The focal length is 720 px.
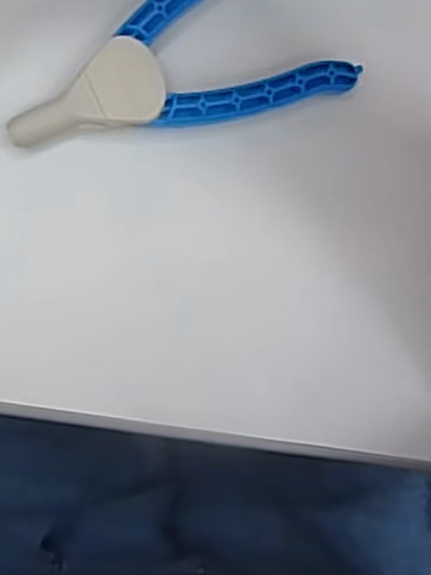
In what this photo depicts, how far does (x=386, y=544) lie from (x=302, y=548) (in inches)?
1.96

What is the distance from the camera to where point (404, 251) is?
0.993ft

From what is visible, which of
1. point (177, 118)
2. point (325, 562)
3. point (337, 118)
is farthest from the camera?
point (325, 562)

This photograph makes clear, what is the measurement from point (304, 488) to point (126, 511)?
0.346 feet

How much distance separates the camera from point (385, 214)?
0.301 m

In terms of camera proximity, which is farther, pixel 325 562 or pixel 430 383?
pixel 325 562

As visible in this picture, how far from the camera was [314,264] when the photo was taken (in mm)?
305

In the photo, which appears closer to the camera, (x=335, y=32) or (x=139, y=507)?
(x=335, y=32)

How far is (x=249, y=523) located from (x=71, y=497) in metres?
0.105

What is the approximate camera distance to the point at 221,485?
1.411 feet

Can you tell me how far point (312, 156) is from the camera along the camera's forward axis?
29.9 centimetres

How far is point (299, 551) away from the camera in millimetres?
411

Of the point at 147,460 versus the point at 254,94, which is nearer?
the point at 254,94

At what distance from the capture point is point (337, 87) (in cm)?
28.0

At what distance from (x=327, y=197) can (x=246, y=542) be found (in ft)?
0.707

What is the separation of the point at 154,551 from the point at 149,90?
0.870ft

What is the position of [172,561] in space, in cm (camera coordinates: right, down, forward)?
(-2.4, 15.4, 40.5)

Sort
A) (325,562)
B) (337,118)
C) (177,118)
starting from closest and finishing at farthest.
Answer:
(177,118) < (337,118) < (325,562)

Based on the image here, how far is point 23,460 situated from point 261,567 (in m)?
0.149

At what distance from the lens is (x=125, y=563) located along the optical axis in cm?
40.2

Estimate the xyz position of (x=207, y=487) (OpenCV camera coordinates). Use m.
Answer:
(-0.005, 0.119, 0.429)

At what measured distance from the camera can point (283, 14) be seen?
29.0 centimetres

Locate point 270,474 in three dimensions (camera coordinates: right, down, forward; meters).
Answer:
(0.032, 0.111, 0.432)
